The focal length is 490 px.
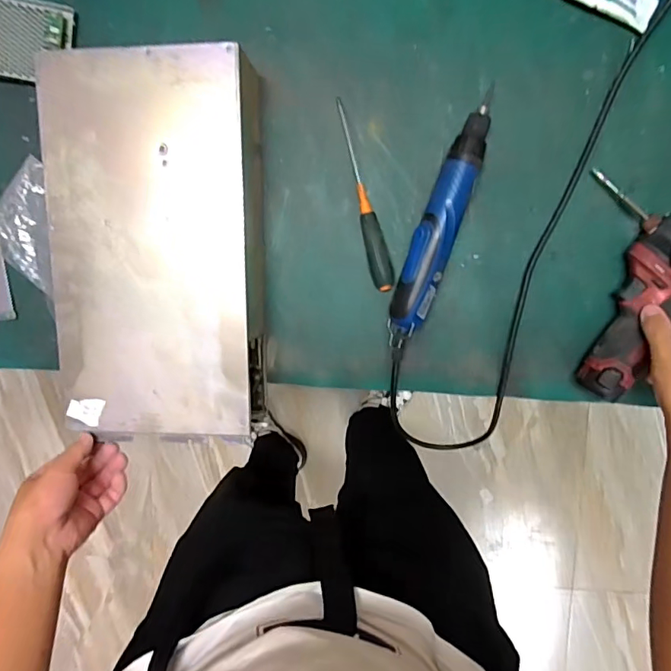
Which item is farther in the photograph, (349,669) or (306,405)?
(306,405)

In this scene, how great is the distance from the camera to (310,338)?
575 millimetres

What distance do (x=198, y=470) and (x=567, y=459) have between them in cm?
101.2

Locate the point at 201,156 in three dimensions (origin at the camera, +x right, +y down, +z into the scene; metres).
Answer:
(-0.131, -0.176, 0.477)

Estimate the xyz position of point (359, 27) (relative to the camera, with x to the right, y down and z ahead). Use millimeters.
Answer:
(26, -331, 523)

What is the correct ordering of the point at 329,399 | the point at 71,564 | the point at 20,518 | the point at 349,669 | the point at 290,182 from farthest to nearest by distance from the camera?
the point at 71,564 → the point at 329,399 → the point at 290,182 → the point at 20,518 → the point at 349,669

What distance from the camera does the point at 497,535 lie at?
1337 millimetres

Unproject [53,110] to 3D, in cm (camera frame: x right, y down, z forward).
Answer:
(-27.6, -22.0, 47.7)

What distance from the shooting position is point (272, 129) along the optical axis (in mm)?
546

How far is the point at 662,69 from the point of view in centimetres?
50.1

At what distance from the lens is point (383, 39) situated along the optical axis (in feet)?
1.716

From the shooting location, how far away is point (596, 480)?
1287mm

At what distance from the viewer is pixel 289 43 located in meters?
0.532

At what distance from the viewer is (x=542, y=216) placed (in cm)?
53.2

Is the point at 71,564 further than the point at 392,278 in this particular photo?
Yes

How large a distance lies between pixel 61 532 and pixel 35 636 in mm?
83

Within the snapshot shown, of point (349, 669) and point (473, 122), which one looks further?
point (473, 122)

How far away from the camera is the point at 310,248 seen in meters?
0.563

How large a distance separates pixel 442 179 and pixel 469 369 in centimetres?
21.4

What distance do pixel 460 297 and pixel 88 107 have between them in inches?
16.92

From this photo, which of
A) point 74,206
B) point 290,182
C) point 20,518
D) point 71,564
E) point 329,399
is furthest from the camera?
point 71,564

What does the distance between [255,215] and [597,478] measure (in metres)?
1.197

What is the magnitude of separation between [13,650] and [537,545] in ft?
4.293
